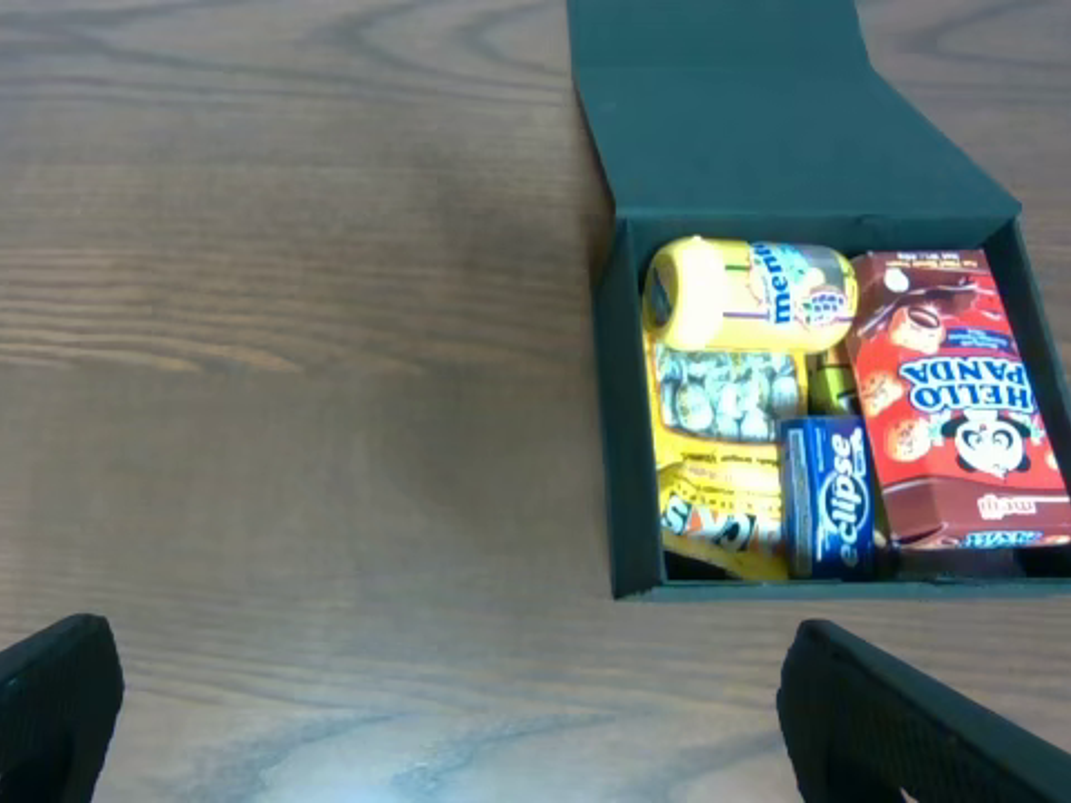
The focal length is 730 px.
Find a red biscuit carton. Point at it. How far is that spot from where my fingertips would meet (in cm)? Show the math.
Where the fingertips would meet: at (436, 659), depth ≈ 9.5 cm
Red biscuit carton: at (965, 465), depth ≈ 31.2 cm
Forward = object depth − fingertip depth = 31.2 − 9.5 = 21.7 cm
Right of the fingertips ≈ 22.7 cm
Down from the fingertips ≈ -0.7 cm
Distance = √(forward² + right² + down²) = √(21.7² + 22.7² + (-0.7)²) = 31.4 cm
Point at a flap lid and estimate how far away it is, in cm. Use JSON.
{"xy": [753, 123], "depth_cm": 42.3}
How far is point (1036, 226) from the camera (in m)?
0.441
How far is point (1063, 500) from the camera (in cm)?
30.7
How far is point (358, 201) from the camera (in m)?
0.455
